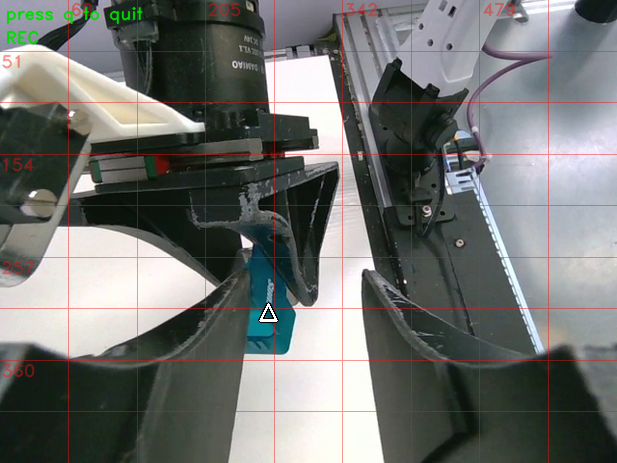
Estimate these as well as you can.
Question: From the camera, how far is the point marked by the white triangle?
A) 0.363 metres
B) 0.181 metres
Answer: B)

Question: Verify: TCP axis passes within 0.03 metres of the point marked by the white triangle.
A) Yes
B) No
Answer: B)

